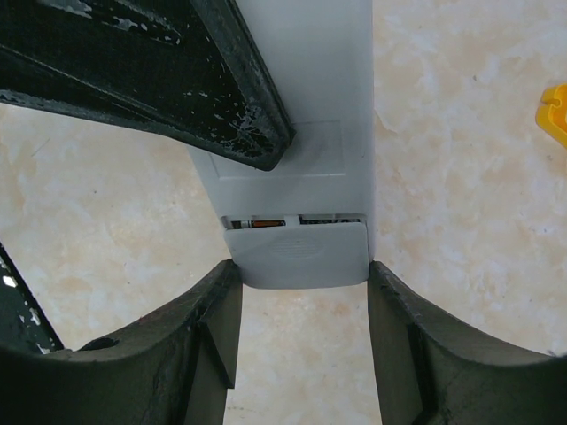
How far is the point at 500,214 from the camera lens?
326 mm

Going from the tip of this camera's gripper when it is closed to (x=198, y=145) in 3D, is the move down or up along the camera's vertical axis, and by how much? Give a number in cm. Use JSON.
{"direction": "up", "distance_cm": 3.8}

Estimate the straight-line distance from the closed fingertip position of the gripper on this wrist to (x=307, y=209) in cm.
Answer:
3.7

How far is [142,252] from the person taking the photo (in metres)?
0.310

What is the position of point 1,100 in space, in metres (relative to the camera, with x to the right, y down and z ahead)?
(-0.056, -0.023, 0.081)

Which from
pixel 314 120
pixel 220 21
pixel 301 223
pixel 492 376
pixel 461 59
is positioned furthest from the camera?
pixel 461 59

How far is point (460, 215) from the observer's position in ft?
1.062

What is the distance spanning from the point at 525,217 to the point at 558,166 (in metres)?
0.055

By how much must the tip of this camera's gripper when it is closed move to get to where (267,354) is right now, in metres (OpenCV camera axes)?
(-0.021, 0.098, 0.175)

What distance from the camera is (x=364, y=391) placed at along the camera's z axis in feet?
1.088

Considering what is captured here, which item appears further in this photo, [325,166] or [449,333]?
[325,166]

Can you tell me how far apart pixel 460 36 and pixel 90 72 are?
31.8 centimetres

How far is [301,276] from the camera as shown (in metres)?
0.141

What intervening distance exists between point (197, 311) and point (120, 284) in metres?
0.243

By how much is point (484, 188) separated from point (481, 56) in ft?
0.370

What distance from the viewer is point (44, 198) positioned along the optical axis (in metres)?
0.302

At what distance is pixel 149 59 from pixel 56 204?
0.266 m

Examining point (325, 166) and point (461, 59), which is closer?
point (325, 166)

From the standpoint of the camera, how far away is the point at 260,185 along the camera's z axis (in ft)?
0.374

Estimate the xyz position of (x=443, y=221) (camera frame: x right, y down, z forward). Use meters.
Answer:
(0.139, 0.008, 0.323)

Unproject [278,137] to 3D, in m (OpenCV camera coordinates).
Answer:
(-0.001, -0.018, 0.091)

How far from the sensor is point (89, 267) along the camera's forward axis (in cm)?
30.8

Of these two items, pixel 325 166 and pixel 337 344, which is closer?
pixel 325 166

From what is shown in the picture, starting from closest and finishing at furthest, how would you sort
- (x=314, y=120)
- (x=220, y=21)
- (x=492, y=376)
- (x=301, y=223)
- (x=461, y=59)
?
(x=492, y=376) < (x=220, y=21) < (x=314, y=120) < (x=301, y=223) < (x=461, y=59)

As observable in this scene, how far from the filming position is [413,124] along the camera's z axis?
31.4cm

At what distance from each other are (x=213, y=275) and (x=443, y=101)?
272 mm

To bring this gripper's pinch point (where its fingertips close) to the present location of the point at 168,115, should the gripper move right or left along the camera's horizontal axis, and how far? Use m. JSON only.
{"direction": "left", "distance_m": 0.034}
